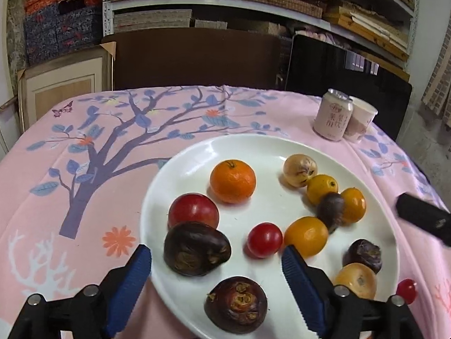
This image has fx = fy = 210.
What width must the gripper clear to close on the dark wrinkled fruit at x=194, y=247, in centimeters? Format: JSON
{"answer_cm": 4.6}

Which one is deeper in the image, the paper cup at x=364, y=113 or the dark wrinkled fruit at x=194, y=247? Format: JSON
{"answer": "paper cup"}

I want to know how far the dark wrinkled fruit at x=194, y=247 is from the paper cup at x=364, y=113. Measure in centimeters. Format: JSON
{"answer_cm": 40.8}

